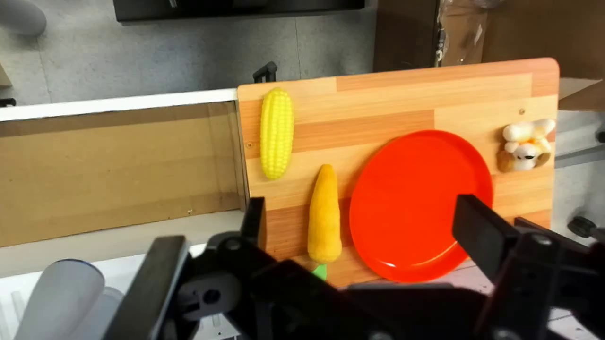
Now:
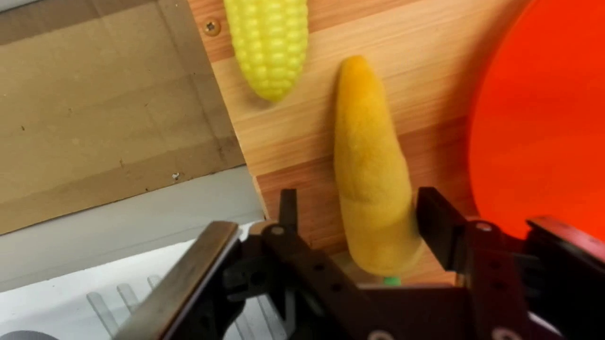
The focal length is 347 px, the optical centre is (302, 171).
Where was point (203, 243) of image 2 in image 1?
on the gripper
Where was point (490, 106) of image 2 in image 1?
[360, 195]
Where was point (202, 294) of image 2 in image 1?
on the gripper
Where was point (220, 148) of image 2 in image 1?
[221, 198]
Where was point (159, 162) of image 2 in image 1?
[182, 202]
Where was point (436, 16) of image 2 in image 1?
[341, 156]
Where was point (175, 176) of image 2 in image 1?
[189, 211]
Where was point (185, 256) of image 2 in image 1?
on the gripper
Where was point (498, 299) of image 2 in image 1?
on the gripper
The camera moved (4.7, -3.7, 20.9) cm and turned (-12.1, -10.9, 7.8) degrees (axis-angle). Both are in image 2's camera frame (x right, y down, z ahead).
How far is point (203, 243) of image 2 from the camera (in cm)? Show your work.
Same point in image 1: it moves with the camera, so can't triangulate
Depth ≈ 11.3 cm
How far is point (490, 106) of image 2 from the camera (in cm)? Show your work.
Same point in image 1: (360, 195)
Lens distortion: small
Without the rotation = (360, 195) rotated by (12.1, 10.9, -7.8) degrees = (430, 107)
Disparity in x = 430 − 490 = -60 px
Pixels from centre = 430 − 302 = 128 px
Depth = (focal length × move right − pixels from centre × move ahead) ÷ disparity = (347 × 4.7 − 128 × 20.9) ÷ (-60) = (1630.9 − 2675.2) ÷ (-60) = -1044.3 ÷ (-60) = 17.4 cm
